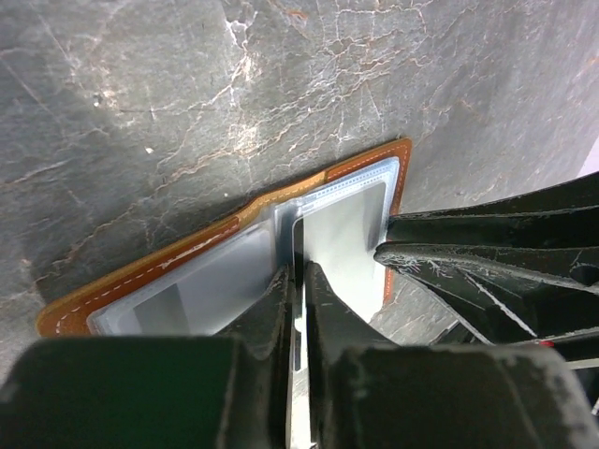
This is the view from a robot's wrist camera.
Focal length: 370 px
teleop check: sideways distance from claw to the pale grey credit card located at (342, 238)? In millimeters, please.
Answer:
18 mm to the right.
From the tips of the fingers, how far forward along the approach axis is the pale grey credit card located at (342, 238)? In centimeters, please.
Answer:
1.9 cm.
